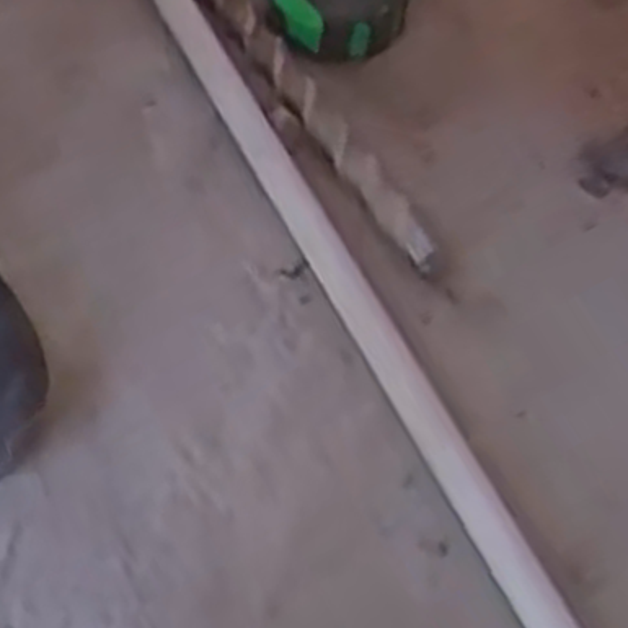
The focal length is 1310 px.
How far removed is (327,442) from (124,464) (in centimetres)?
9.8

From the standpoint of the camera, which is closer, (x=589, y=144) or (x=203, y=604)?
(x=203, y=604)

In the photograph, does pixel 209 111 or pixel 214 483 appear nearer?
pixel 214 483

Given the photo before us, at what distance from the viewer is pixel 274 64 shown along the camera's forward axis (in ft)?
2.370

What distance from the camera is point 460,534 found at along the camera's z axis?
620mm

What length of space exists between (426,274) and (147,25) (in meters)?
0.212

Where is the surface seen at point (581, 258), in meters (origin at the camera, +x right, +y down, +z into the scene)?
(0.136, -0.030, 0.693)

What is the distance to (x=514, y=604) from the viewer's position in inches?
24.03

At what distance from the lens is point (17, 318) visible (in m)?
0.642

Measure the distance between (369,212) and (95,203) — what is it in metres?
0.146

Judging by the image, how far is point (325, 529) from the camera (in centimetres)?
62.7

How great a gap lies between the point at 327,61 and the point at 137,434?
0.232m

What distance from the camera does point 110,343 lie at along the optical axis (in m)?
0.667

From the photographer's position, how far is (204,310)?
0.681 metres

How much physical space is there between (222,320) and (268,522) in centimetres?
11.0

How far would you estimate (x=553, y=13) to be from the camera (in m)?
0.820

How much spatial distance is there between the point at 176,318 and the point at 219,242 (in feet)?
0.163

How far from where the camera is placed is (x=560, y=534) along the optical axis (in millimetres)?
662

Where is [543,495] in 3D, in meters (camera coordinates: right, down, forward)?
(0.111, 0.087, 0.672)

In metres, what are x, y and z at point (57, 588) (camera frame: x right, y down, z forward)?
(-0.117, 0.124, 0.605)

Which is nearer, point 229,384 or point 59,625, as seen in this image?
point 59,625
